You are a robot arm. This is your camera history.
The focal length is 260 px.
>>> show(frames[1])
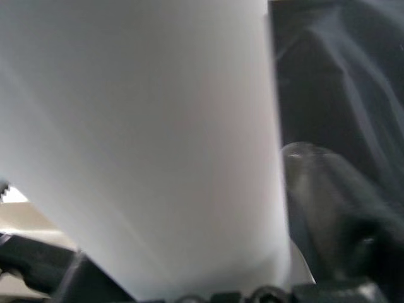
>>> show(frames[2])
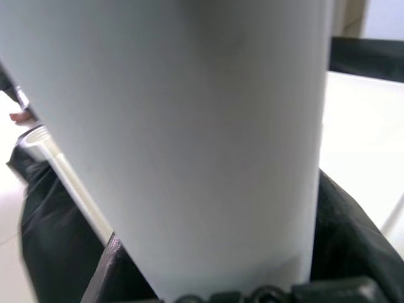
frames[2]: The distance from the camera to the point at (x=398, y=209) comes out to 254 millimetres.
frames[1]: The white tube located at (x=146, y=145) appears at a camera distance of 63 millimetres.
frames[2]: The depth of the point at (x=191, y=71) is 43 millimetres.
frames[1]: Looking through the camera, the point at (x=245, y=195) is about 61 millimetres away.
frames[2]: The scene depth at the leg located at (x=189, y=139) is 49 millimetres.
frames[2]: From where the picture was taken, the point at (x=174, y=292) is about 65 millimetres away.
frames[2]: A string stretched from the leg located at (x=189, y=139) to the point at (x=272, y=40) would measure 23 millimetres.
